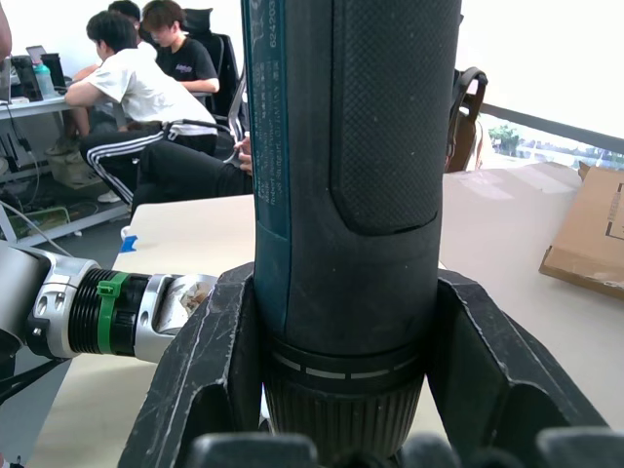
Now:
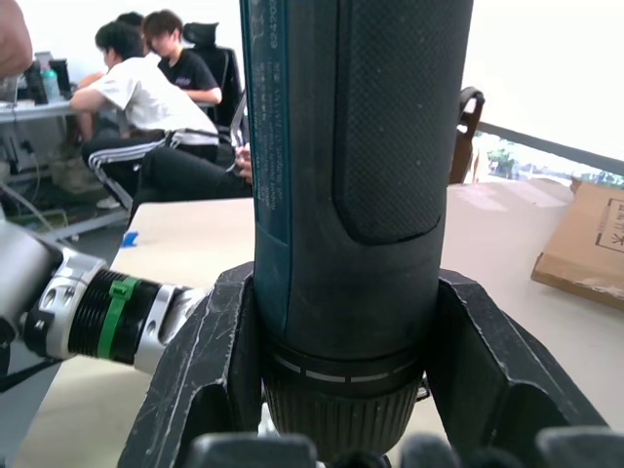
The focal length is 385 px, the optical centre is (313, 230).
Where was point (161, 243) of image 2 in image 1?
[160, 246]
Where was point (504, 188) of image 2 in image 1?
[509, 174]
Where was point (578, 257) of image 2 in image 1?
[588, 250]
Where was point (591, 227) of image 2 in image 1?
[600, 216]
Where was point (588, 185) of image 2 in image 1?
[597, 170]
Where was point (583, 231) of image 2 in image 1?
[592, 220]
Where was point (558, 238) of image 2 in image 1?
[566, 229]
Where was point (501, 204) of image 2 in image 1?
[507, 192]
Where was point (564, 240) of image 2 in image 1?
[573, 231]
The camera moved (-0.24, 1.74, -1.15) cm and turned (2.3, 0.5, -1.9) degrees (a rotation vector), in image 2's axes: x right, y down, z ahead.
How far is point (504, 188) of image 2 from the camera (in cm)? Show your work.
Match in image 1: (509, 174)
Lens distortion: small
Without the rotation = (509, 174) rotated by (-2.3, -0.5, 1.9) degrees = (505, 196)
Parallax in y = 196 - 188 = 8 px, too small to triangulate
Depth ≈ 74.8 cm
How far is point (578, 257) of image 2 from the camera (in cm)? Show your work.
Match in image 1: (588, 250)
Lens distortion: small
Without the rotation = (588, 250) rotated by (-2.3, -0.5, 1.9) degrees = (583, 274)
Parallax in y = 274 - 257 = 17 px
Pixels from centre = 274 - 230 = 44 px
Depth = (focal length × move down - pixels from centre × move ahead) / parallax = (385 × 1.74 - 44 × (-1.15)) / 17 = (669.9 - (-50.6)) / 17 = 720.5 / 17 = 42.4 cm
